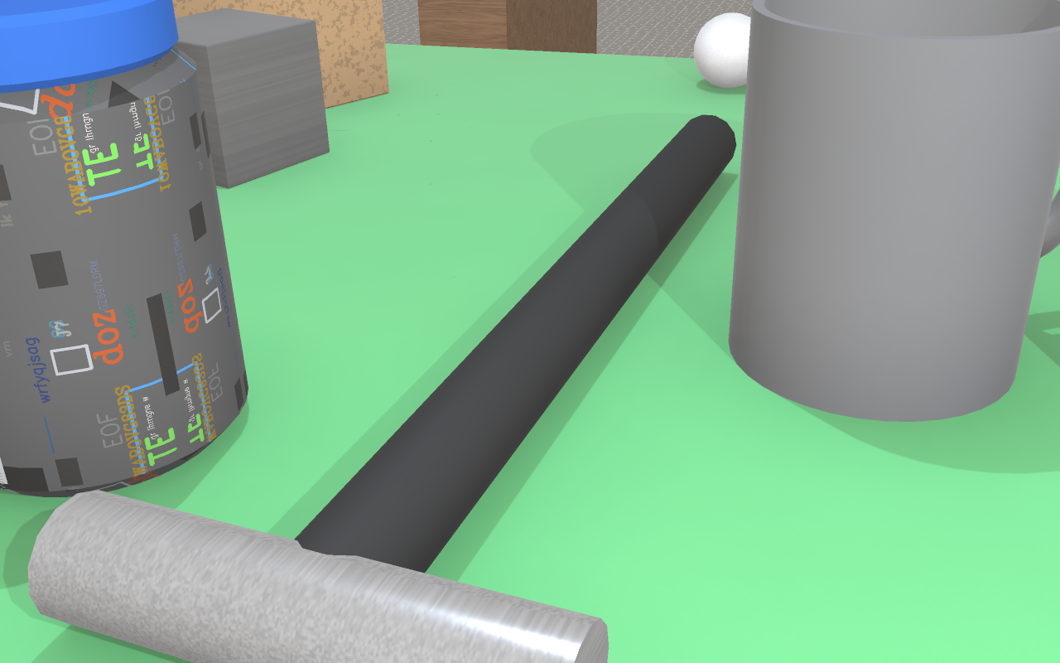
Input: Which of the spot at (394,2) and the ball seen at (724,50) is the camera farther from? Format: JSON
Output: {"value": "spot at (394,2)"}
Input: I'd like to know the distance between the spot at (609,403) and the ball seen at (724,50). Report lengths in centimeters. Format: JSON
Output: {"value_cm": 33.3}
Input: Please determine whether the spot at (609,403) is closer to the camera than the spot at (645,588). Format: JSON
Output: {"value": false}
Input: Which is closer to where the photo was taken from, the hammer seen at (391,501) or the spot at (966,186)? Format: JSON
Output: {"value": "hammer seen at (391,501)"}
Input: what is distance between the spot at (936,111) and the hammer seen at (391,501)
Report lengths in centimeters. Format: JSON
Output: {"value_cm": 15.1}
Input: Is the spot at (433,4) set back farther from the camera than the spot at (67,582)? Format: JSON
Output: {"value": true}
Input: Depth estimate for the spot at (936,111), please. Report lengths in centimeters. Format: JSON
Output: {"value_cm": 24.8}
